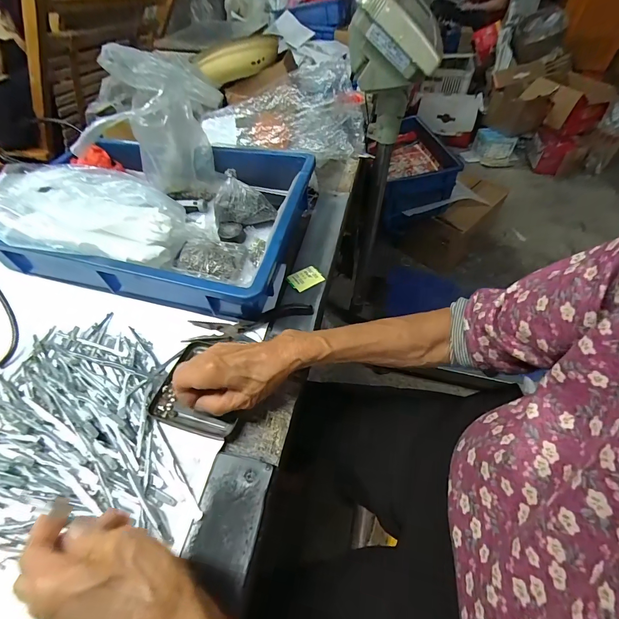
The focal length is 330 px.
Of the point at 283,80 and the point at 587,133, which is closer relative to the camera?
the point at 283,80

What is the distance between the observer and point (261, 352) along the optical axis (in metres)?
0.315

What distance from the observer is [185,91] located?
78.4cm

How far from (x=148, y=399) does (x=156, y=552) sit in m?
0.190

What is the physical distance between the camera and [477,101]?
229.6 centimetres

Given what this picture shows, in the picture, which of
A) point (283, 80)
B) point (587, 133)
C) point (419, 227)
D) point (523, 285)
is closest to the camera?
point (523, 285)

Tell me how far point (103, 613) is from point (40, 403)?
24.6 cm

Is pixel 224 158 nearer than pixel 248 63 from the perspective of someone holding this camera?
Yes

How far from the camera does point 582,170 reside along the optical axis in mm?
2100

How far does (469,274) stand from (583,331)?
140.9 cm

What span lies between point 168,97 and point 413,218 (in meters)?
1.012

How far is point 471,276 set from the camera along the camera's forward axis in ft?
4.944

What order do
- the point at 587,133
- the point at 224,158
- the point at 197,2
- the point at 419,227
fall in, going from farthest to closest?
the point at 587,133 → the point at 197,2 → the point at 419,227 → the point at 224,158

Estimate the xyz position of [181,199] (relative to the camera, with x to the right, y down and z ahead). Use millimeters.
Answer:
(-223, -191, 575)

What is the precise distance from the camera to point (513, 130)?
2.090 meters

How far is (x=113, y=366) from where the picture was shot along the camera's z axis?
368 mm

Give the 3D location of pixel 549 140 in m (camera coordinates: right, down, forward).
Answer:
(1.478, -1.041, 2.038)

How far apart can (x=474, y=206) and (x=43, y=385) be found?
4.977 ft

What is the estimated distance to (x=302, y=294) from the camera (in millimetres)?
451

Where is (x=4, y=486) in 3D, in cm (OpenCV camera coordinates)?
(-27.6, 16.0, 30.0)

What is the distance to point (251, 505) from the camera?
285 millimetres

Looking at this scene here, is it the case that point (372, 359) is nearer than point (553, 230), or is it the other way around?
point (372, 359)

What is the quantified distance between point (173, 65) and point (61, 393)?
2.653 ft
